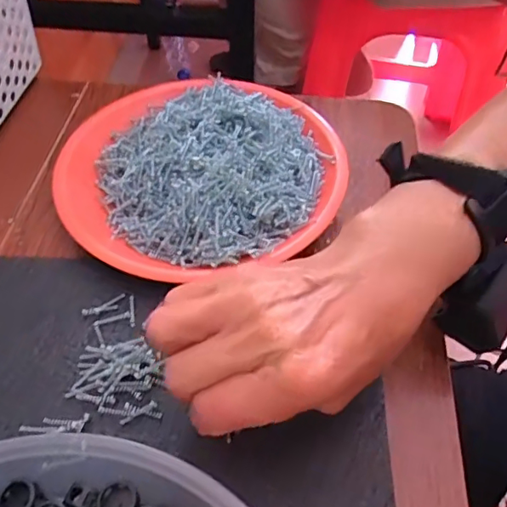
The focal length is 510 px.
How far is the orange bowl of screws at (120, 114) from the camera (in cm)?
35.3
